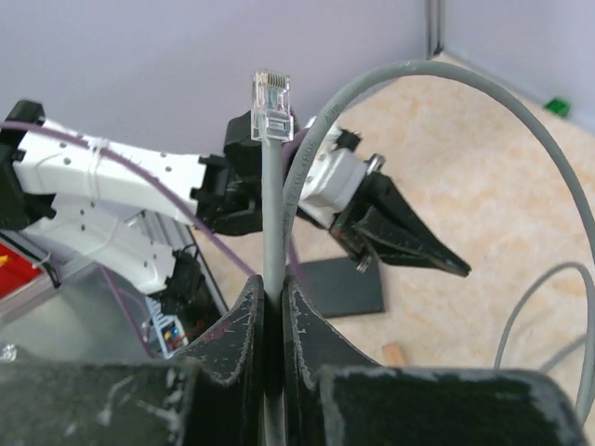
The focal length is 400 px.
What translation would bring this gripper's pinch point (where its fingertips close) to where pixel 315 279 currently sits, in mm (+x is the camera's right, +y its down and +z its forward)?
(37, 72, 521)

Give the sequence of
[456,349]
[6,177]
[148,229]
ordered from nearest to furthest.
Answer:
[6,177] < [456,349] < [148,229]

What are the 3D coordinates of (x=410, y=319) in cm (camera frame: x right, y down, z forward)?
(17.2, 14.7, 61.6)

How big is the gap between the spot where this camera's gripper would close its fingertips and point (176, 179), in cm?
29.0

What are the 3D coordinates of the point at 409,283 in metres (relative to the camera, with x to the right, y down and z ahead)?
(0.179, 0.098, 0.649)

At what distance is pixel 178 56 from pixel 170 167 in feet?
1.322

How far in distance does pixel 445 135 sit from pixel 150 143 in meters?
0.591

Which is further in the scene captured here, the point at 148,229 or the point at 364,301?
the point at 148,229

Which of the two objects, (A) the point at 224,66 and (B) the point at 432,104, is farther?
(B) the point at 432,104

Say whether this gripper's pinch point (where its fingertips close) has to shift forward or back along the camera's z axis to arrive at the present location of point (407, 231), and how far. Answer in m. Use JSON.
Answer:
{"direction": "forward", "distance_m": 0.199}

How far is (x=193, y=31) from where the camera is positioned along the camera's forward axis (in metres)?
0.704

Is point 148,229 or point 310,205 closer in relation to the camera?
point 310,205

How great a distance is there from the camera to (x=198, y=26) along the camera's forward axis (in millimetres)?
704

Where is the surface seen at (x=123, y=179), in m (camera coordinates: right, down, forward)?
(-0.174, -0.043, 0.395)

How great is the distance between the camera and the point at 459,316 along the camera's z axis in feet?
1.969

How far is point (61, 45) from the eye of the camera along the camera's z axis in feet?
2.032

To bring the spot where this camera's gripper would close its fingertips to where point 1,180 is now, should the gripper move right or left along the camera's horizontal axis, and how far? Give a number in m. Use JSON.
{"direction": "left", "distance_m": 0.279}

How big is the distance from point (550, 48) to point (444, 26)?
27.2 cm

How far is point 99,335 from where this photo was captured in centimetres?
74.0

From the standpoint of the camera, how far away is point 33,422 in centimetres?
3.0

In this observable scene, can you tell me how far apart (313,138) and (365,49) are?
2.838 feet

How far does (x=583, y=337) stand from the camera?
0.543 meters

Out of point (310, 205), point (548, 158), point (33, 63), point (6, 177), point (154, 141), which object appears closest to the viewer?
point (310, 205)

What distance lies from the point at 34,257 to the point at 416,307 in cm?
75.7

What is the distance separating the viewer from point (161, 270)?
0.577 meters

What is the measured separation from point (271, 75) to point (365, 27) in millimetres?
851

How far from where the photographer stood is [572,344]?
0.541 meters
